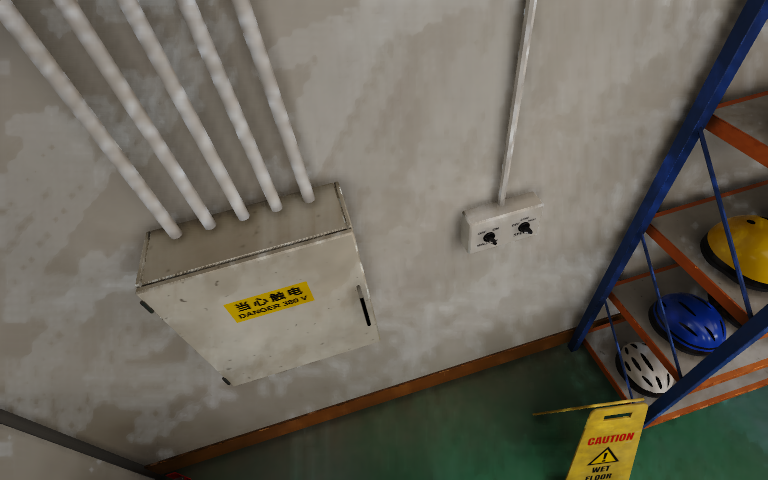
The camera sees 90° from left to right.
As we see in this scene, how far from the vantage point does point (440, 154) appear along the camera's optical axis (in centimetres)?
100.9

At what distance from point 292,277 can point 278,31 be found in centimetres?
51.0

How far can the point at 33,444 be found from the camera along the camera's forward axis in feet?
4.43

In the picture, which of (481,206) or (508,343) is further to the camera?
(508,343)

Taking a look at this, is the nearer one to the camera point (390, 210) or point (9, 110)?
point (9, 110)

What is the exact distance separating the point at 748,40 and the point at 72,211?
1.61 metres

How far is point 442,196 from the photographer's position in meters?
1.12

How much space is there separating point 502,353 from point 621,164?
1.18m

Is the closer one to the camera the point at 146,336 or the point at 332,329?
the point at 332,329

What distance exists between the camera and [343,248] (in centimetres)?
88.3

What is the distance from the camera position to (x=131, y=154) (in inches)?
31.26

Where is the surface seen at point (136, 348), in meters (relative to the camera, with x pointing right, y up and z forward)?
(-0.790, -0.346, 1.237)

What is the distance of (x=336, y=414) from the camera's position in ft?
6.69

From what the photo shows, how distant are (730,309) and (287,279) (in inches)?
52.16

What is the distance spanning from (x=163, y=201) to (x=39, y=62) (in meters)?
0.35

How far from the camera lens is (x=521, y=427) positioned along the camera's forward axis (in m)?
1.94

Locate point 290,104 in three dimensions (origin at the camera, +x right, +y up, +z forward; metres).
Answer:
(-0.195, 0.283, 0.809)

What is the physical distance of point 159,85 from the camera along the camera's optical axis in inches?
28.25

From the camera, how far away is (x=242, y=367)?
1.13 m

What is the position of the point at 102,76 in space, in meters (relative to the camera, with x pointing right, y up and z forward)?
(-0.496, 0.288, 0.683)

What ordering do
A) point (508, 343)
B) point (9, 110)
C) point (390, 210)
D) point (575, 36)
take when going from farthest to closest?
point (508, 343)
point (390, 210)
point (575, 36)
point (9, 110)

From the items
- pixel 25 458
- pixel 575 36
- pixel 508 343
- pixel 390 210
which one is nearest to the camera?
pixel 575 36

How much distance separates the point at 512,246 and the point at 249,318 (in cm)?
92.2
